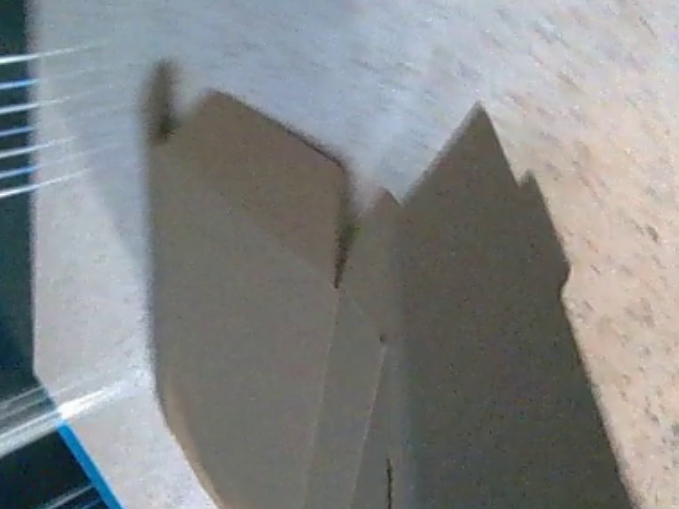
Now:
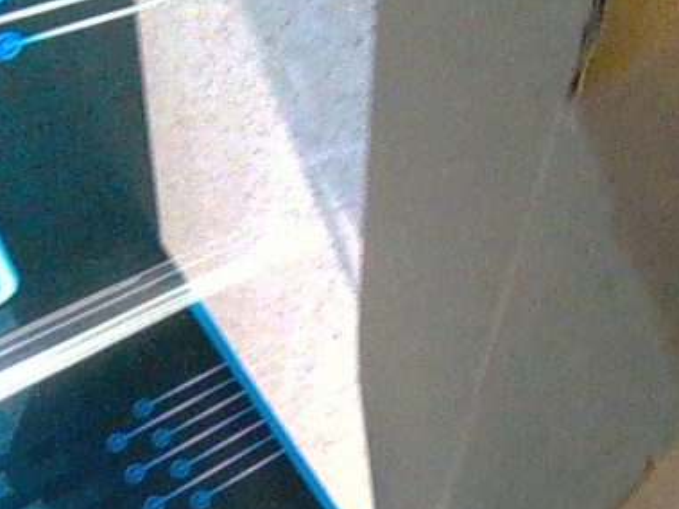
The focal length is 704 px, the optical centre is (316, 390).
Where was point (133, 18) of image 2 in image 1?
[29, 195]
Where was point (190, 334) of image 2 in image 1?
[58, 456]
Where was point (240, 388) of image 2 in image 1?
[106, 508]
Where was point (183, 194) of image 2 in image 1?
[62, 337]
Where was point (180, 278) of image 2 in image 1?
[49, 404]
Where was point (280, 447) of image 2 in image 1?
out of view
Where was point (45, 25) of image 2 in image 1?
out of view
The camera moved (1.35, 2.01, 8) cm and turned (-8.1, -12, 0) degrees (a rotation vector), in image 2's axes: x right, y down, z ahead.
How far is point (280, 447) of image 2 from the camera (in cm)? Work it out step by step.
Match in image 1: out of view, so can't triangulate
Estimated depth ≈ 70.7 cm
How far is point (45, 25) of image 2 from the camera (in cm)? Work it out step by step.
Match in image 1: out of view, so can't triangulate
Estimated depth ≈ 42.5 cm
